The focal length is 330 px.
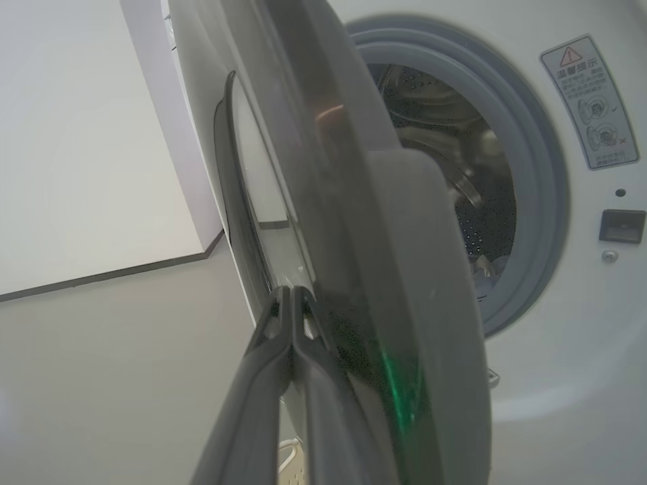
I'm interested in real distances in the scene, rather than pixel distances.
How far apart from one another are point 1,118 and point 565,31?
2.265m

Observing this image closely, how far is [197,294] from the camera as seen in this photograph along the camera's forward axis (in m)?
1.461

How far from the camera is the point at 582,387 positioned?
0.291 metres

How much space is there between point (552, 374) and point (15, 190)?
7.769 ft

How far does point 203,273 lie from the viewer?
171.0cm

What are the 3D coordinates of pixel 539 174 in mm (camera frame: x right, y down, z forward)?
(158, -50, 268)

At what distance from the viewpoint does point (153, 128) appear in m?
1.632

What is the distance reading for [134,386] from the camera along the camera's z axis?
0.908 meters

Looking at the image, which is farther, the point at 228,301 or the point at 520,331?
the point at 228,301

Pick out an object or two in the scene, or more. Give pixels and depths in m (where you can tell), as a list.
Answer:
- door (389, 236)
- grey gasket (531, 162): 0.267 m

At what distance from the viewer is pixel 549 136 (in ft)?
0.840

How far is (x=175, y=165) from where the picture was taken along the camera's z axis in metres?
1.721

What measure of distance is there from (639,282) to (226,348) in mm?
993

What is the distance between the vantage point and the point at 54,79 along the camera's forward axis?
1.481 metres

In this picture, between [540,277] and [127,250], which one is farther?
[127,250]

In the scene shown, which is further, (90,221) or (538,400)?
(90,221)

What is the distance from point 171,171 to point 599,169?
71.59 inches

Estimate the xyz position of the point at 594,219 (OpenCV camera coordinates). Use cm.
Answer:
(19.0, -1.6, 25.5)
